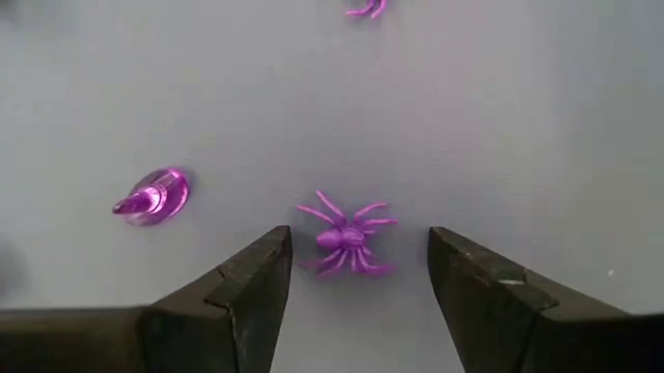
Query: Answer true or false: in the wrist camera view, the gripper is to the left of the purple witch hat near (151,195).
Result: False
Query: If this photo is mirrored horizontally, which side of the purple witch hat near (151,195) will the purple spider near (344,237) be on, right or left?
Result: Left
